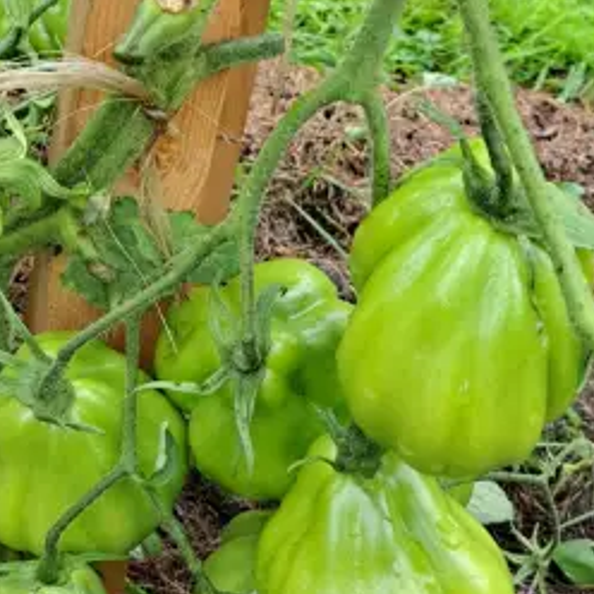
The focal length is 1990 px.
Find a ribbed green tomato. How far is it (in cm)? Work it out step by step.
Pixel: (453, 331)
Edge pixels: (422, 168), (485, 473)
Apparent size = sqrt((485 - 422)^2 + (473 - 168)^2) = 311 px
True size ≈ 9.4 cm
Depth = focal length * true size / apparent size = 1990 * 9.4 / 311 = 60.1 cm
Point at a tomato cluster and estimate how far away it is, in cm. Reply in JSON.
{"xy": [101, 487], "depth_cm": 66.3}
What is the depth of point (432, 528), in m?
0.679
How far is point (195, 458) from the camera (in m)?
0.733
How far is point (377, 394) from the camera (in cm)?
61.5
